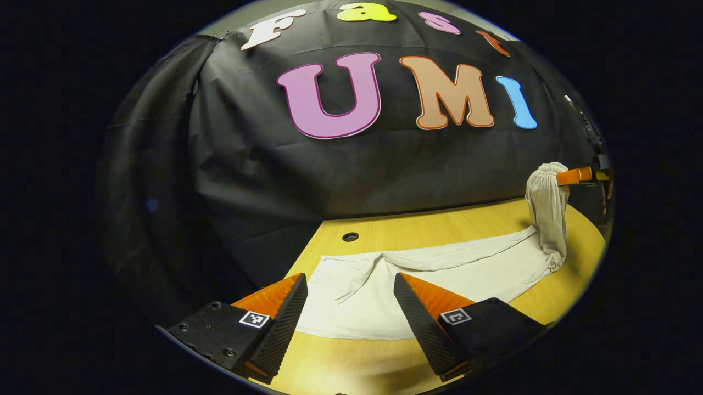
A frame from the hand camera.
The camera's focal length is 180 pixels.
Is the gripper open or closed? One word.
Open
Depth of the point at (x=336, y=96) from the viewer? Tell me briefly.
Looks like 41.8 cm.
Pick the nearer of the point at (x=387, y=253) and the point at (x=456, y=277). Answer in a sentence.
It looks like the point at (x=456, y=277) is nearer.
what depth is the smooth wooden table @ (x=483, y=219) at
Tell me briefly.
45.9 cm or so.
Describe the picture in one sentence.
A fisheye view shows an open black and orange gripper over a wooden table with a pale cloth on it, another orange gripping tip at the right by the bunched end of the cloth, and colorful letters reading "Fast UMI" on a black backdrop.
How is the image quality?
The image is fairly clear, with strong fisheye distortion and dark edges around the round view.
